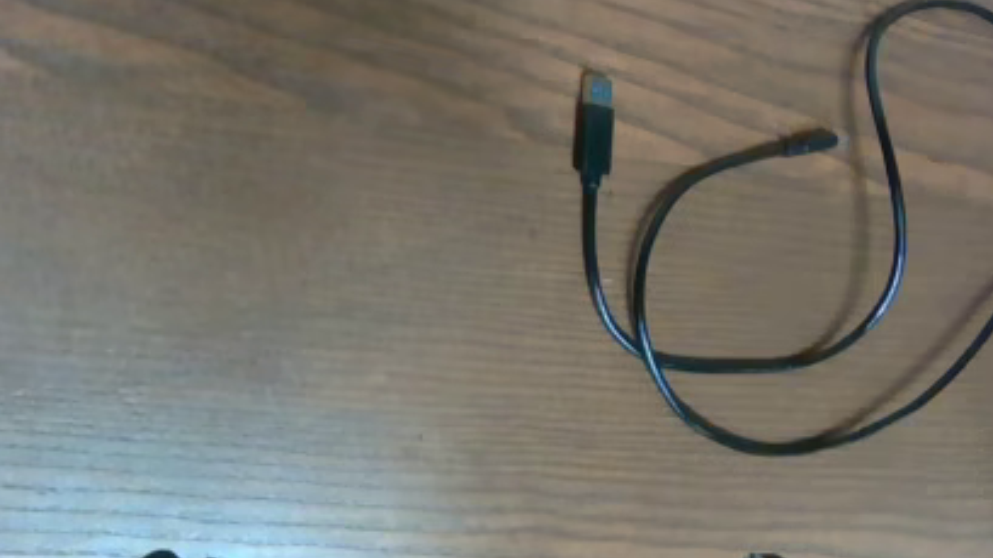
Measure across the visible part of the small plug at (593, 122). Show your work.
Real size ≈ 4.7 cm
Edges: (589, 188), (597, 74)
Size in the image = √((597 − 589)² + (188 − 74)²) = 114 px
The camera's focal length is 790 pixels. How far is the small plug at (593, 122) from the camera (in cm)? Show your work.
Depth = focal length × real size ÷ size in the image = 790 × 4.7 ÷ 114 = 32.6 cm
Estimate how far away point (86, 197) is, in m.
0.26
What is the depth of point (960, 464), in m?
0.39
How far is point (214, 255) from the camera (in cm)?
27.6
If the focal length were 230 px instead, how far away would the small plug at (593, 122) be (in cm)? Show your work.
Depth = focal length × real size ÷ size in the image = 230 × 4.7 ÷ 114 = 9.5 cm
